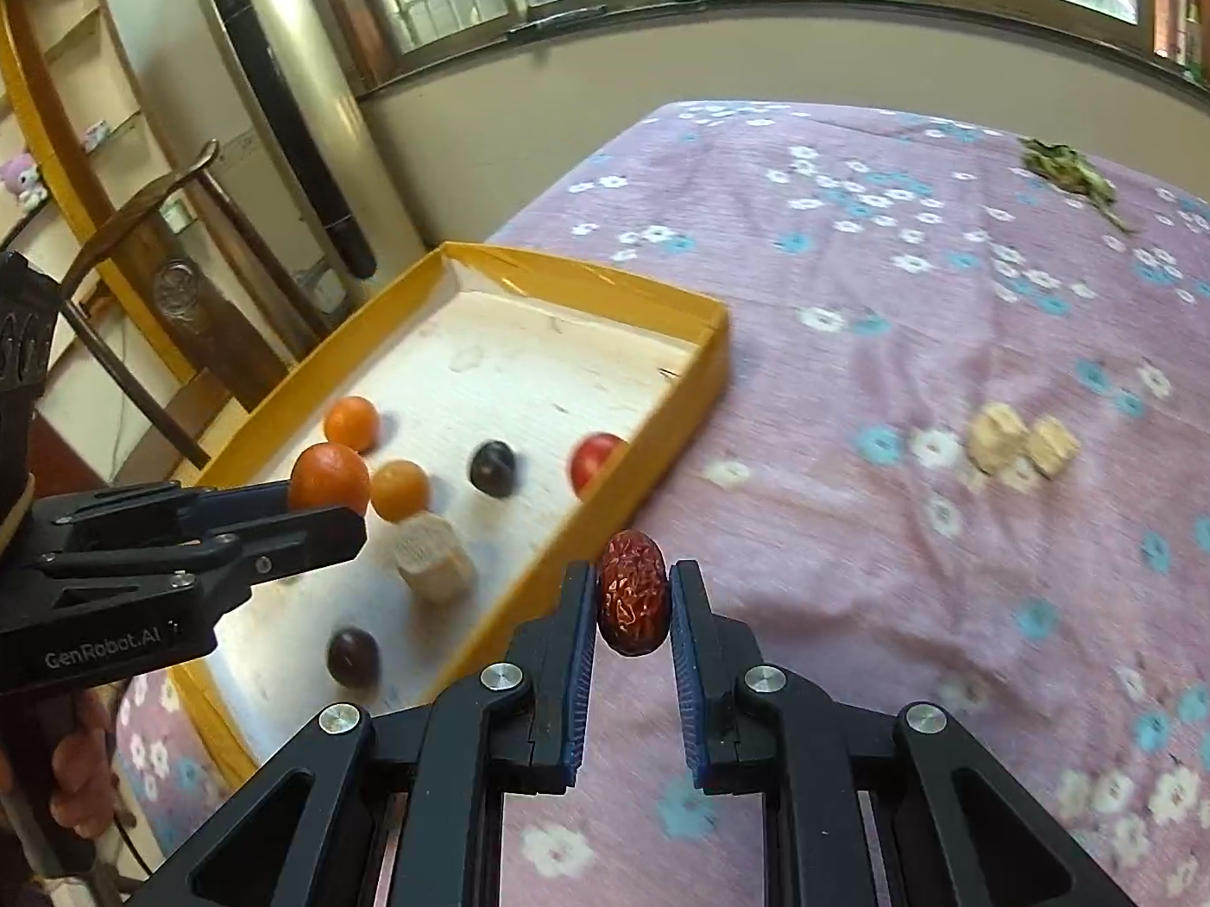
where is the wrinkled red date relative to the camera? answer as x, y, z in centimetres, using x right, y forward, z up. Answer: [0.1, 11.4, -3.0]
